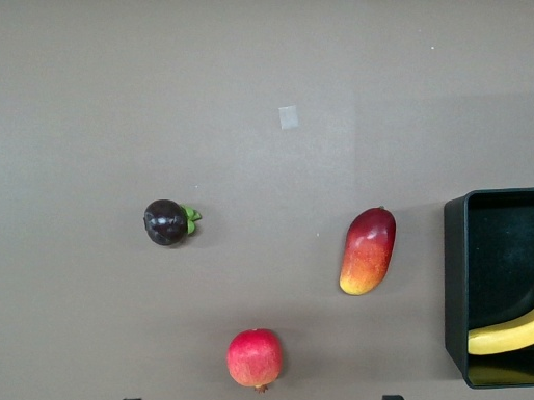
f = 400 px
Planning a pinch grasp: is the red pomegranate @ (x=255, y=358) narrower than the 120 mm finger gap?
Yes
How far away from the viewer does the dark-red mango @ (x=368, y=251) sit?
521 mm
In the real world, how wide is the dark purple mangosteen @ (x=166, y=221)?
64 mm
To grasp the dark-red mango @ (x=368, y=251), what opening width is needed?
62 mm
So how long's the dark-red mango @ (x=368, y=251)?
117 mm
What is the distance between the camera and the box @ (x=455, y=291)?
526 mm
